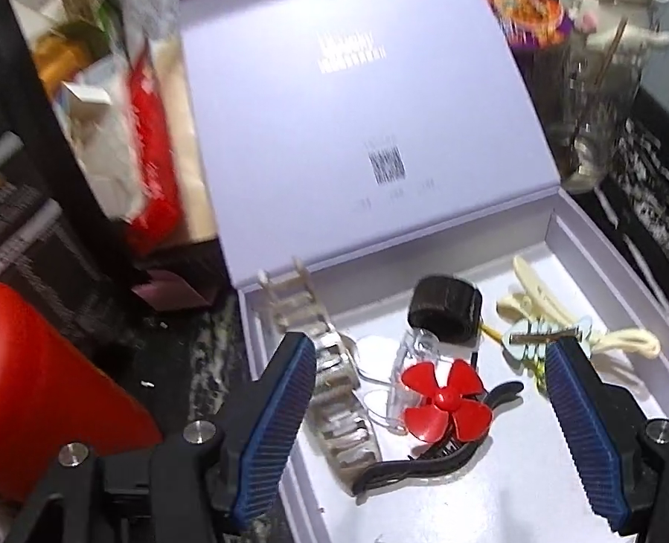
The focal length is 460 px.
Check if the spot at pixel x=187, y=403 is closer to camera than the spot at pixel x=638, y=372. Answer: nope
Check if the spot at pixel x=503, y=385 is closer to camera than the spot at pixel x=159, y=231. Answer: yep
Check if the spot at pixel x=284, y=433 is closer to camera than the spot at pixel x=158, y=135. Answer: yep
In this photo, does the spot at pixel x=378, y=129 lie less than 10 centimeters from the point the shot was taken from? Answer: nope
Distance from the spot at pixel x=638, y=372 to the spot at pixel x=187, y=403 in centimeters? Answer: They're about 30.0 centimeters apart.
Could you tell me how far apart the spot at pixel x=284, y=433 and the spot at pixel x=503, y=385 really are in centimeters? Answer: They're about 18.2 centimeters apart.
